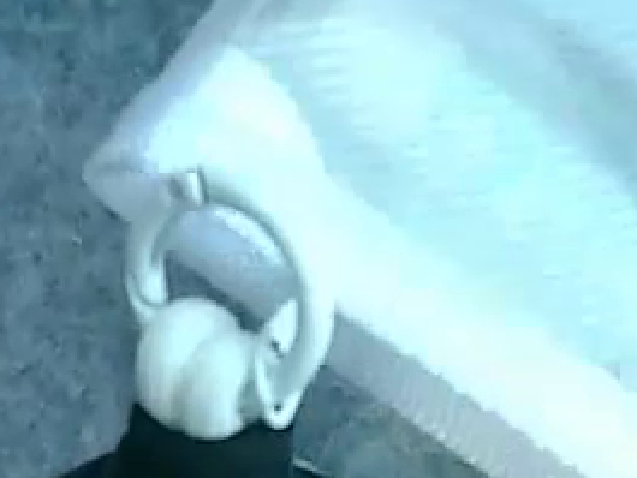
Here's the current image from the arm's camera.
the surface at (x=13, y=13) depth estimate	0.179 m
farther object (the surface at (x=429, y=440) | the surface at (x=181, y=476))	the surface at (x=429, y=440)
direct distance the surface at (x=429, y=440)–the surface at (x=181, y=476)	0.096 m
shallower of the surface at (x=424, y=226) and the surface at (x=258, y=416)	the surface at (x=258, y=416)
estimated depth of the surface at (x=371, y=106)	0.186 m
depth to the surface at (x=85, y=102)	0.182 m
